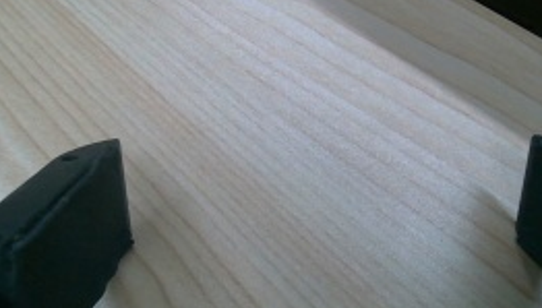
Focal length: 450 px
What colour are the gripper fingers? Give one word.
Black
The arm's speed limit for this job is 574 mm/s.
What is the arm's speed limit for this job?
The speed limit is 574 mm/s.
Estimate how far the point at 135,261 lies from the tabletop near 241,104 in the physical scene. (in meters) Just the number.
0.044
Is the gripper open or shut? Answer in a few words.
It is open.
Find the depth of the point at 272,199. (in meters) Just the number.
0.104
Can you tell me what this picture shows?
A close view of a pale wood-grain surface, with a dark gripper finger at the left and right edges.
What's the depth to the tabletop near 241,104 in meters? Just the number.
0.114
